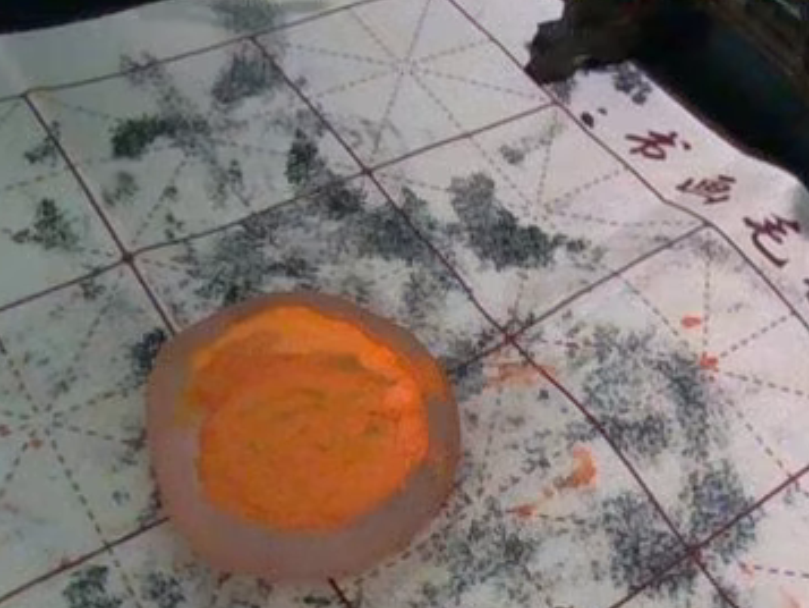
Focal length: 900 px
The photo places the orange ink at (297, 393) at a depth of 28.2 centimeters.
A gripper closing on the orange ink at (297, 393) needs an opening of about 7.5 centimeters.
